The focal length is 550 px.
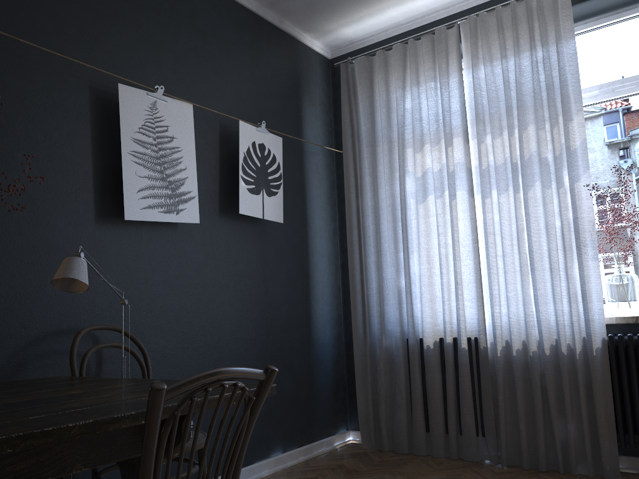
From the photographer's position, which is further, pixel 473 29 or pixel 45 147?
pixel 473 29

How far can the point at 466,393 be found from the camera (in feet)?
11.0

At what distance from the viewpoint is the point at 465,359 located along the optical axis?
11.1ft

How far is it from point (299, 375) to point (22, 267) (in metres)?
1.92

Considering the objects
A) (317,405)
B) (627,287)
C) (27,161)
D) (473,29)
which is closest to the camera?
(27,161)

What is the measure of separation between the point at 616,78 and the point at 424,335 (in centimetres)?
198

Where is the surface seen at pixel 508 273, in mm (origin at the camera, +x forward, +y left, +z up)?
(3260, -1116, -148)

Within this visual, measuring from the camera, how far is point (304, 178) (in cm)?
396

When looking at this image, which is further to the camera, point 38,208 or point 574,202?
point 574,202

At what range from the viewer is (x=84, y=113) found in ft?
8.44

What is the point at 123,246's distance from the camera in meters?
2.67

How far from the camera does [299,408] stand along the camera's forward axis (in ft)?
11.9

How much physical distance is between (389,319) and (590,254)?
133 cm

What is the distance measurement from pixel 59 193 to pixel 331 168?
224cm

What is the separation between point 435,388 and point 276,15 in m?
2.73

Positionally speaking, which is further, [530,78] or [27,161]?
[530,78]

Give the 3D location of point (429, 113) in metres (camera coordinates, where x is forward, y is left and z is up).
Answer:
(3.69, -0.73, 0.90)

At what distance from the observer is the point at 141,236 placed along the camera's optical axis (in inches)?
109

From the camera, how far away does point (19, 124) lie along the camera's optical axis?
2.32 meters

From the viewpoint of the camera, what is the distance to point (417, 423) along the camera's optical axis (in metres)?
3.55

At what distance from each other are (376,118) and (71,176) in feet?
7.23

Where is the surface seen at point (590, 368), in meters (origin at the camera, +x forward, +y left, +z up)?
(2.97, -1.46, -0.65)

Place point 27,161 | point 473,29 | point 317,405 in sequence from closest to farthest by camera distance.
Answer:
point 27,161, point 473,29, point 317,405
